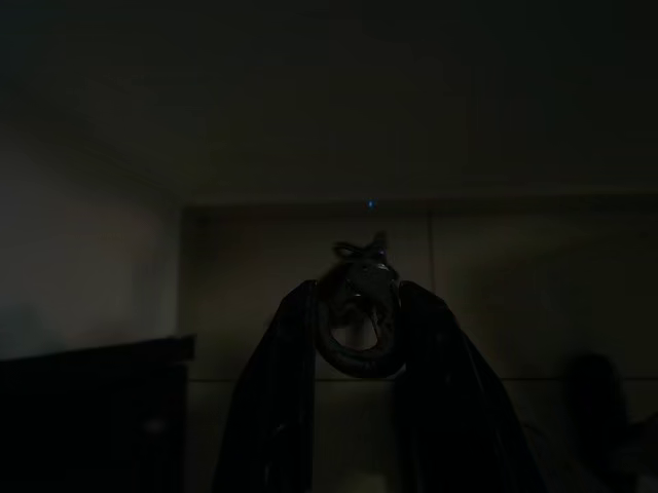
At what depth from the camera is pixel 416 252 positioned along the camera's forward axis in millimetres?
660

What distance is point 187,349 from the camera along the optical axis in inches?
24.52

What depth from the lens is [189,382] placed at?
2.067 feet

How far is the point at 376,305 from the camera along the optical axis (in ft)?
0.35

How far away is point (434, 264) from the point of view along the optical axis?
65.8cm

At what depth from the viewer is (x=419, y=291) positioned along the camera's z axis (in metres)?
0.10
